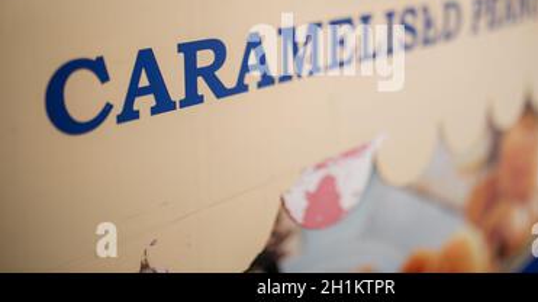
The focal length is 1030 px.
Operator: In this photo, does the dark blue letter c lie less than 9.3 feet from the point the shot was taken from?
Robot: Yes
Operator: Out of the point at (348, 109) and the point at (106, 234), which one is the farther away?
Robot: point at (348, 109)
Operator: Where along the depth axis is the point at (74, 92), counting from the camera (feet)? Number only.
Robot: 4.3
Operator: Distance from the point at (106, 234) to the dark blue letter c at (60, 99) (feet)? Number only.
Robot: 0.6
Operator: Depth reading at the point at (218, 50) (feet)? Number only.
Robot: 4.8
